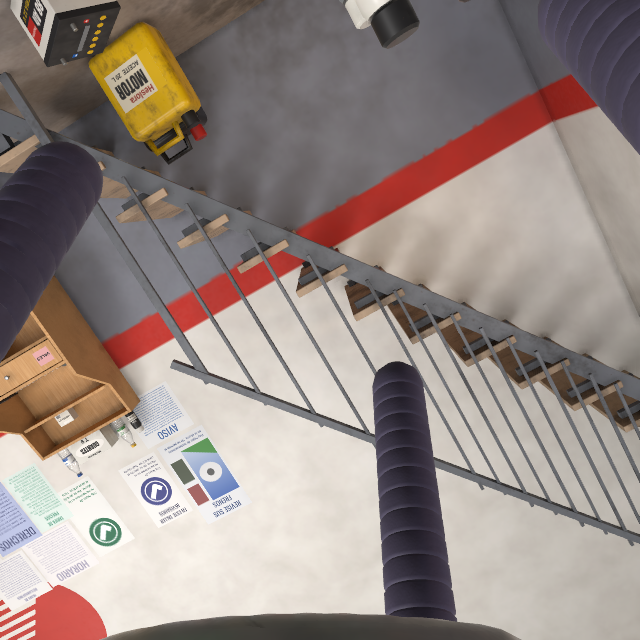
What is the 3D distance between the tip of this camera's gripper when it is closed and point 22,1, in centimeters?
204.5

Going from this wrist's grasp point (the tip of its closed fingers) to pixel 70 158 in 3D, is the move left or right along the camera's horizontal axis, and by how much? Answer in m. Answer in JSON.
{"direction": "left", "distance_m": 0.061}

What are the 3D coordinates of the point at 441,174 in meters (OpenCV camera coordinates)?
(0.700, -0.839, 3.020)

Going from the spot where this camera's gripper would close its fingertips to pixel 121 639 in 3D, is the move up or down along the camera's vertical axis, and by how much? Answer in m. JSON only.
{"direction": "down", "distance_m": 0.055}

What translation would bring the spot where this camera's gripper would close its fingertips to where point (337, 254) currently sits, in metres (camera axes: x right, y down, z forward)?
(0.072, -0.260, 2.173)

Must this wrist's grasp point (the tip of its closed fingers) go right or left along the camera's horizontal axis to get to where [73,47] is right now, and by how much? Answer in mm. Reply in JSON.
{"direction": "left", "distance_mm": 831}

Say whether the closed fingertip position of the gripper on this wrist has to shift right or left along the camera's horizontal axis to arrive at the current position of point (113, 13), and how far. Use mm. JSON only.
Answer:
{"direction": "left", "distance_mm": 673}

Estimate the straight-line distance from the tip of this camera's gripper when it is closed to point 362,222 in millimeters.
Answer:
3000

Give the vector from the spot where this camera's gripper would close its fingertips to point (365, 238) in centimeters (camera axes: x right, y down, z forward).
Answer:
(26.4, -45.3, 296.1)

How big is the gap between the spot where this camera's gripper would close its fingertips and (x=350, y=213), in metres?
2.993

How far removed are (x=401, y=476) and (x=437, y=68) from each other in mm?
3164

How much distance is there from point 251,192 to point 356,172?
2.025 ft

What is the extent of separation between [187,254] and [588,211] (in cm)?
237.4

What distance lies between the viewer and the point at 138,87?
234.9 centimetres

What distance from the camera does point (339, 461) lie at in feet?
11.213

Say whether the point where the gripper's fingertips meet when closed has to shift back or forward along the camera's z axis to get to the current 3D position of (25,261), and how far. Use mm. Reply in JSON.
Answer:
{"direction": "back", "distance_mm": 42}

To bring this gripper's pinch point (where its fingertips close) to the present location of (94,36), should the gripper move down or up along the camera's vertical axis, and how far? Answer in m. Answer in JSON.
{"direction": "up", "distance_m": 0.925}

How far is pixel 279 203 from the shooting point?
3.052m

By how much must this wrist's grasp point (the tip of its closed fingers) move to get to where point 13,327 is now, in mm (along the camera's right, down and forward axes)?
(-58, 30, -47)

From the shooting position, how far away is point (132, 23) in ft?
7.485
